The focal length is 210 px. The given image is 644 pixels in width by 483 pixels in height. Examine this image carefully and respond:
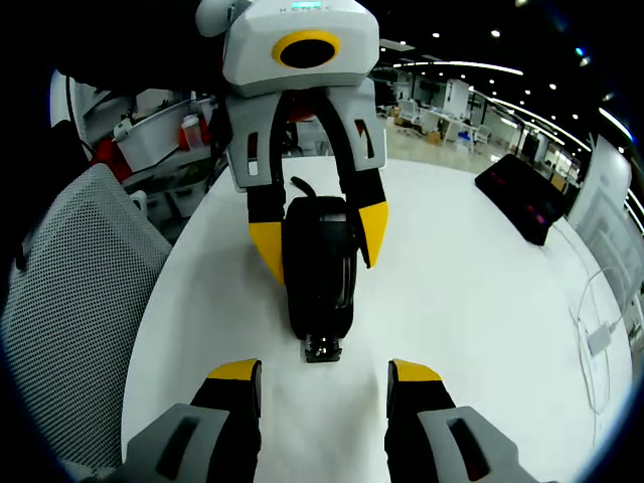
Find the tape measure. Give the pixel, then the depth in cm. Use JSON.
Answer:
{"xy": [320, 264], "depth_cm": 12.1}

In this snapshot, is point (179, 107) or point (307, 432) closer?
point (307, 432)

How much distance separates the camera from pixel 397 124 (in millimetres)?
3267

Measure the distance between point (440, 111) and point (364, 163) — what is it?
188.54 inches

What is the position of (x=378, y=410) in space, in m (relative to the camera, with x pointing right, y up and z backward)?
(0.039, -0.111, -0.121)

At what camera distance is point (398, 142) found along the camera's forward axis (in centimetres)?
269.4

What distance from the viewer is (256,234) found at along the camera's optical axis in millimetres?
129

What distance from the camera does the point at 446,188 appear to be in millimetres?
364

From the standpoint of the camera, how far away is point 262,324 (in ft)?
0.557

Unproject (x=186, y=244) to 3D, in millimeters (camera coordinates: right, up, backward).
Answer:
(-183, 16, -241)

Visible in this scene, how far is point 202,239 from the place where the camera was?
0.813 feet

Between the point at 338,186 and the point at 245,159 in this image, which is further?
the point at 338,186

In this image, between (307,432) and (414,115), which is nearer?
(307,432)

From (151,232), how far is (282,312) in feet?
0.709

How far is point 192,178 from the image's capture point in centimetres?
116.9

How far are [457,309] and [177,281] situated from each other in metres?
0.299

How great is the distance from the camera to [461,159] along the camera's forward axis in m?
2.550

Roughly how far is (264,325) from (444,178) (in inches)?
18.14
